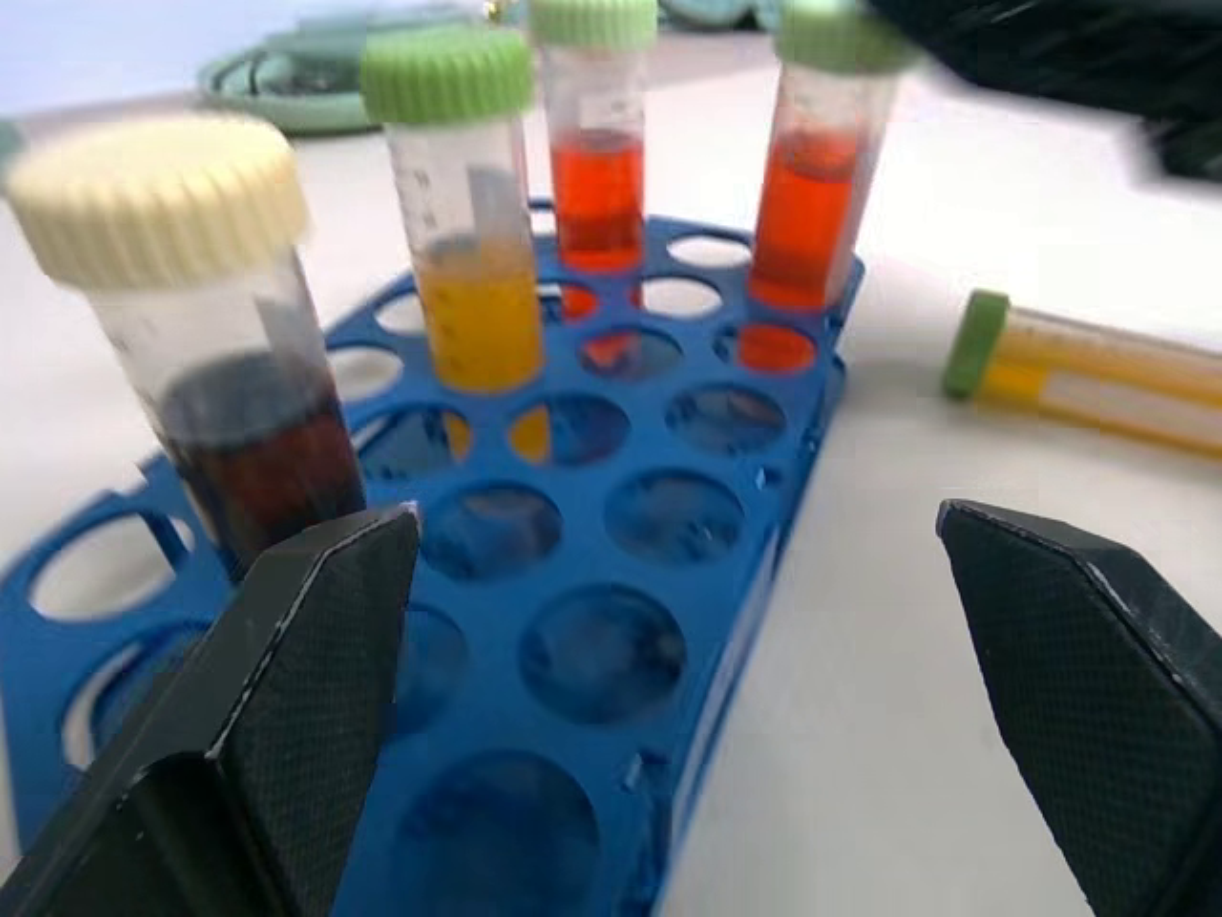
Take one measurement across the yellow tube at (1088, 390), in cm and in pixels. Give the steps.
True span ≈ 3.2 cm
Endpoints: (1080, 426), (1103, 327)
Span in pixels = sqrt((1103 - 1080)^2 + (426 - 327)^2) = 102 px
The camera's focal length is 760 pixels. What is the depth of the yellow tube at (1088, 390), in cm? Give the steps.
Depth = focal length * true span / span in pixels = 760 * 3.2 / 102 = 23.8 cm
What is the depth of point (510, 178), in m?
0.16
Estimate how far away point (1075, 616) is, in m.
0.07
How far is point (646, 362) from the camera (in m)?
0.20
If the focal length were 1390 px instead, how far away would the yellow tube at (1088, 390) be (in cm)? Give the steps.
Depth = focal length * true span / span in pixels = 1390 * 3.2 / 102 = 43.6 cm
